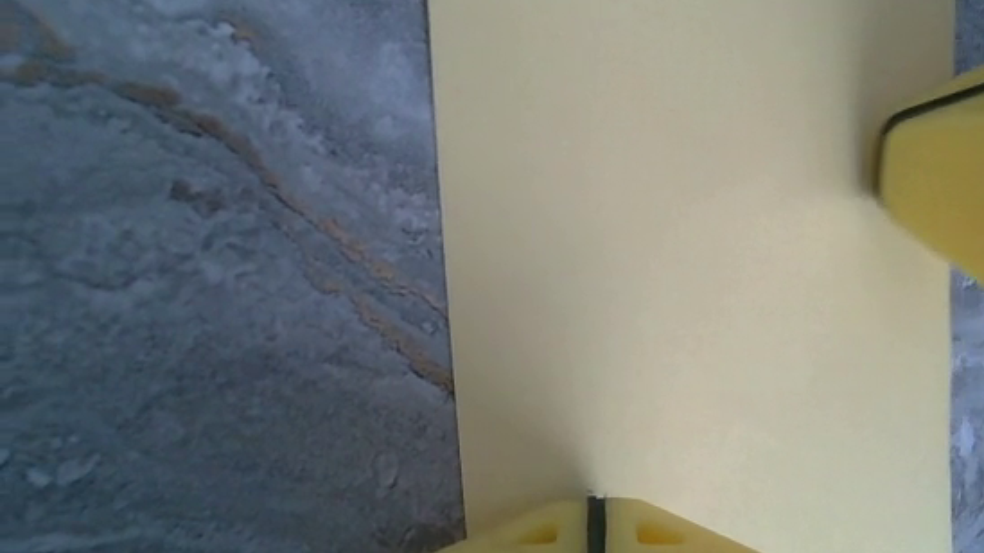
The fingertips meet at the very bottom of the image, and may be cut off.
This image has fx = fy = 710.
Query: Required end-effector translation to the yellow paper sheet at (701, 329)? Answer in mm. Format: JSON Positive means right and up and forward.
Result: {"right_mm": 15, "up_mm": 21, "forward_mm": 20}
